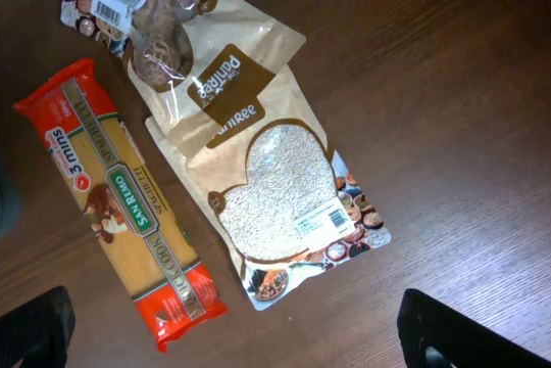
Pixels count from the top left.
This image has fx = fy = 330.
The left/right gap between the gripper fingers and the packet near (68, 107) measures 17.6 centimetres left.
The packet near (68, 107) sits 34.2 centimetres from the camera.
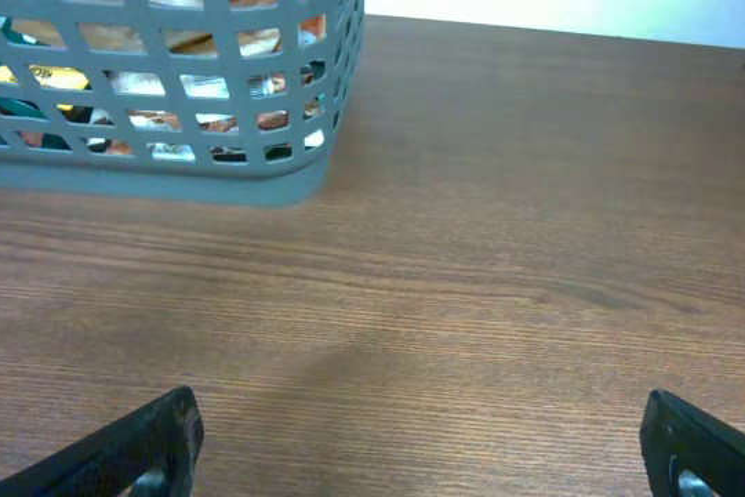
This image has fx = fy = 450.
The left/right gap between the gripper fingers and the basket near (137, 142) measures 17.1 centimetres left.
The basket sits 26.5 centimetres from the camera.
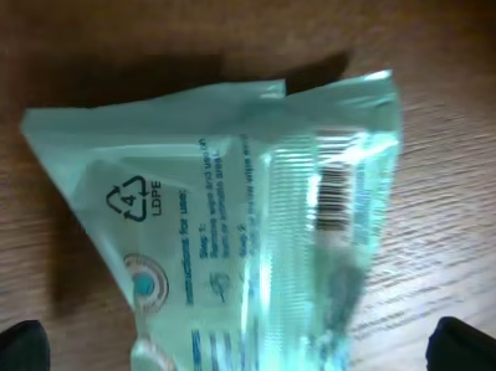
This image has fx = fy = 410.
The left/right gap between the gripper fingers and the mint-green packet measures 0.4 centimetres left.
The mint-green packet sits 8.0 centimetres from the camera.
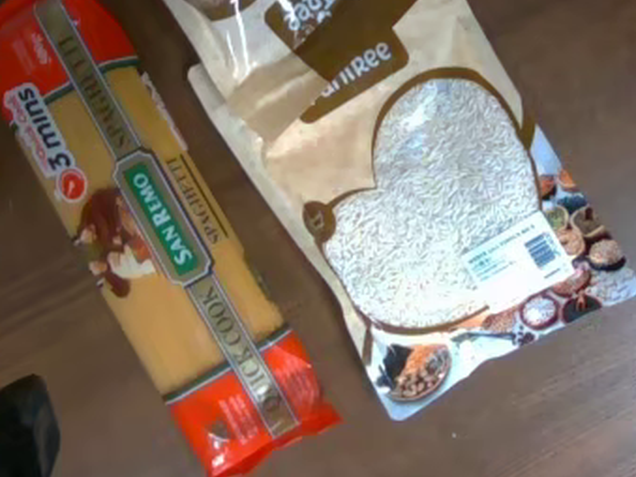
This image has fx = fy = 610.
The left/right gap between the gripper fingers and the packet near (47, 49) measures 17.6 centimetres left.
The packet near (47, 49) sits 34.2 centimetres from the camera.
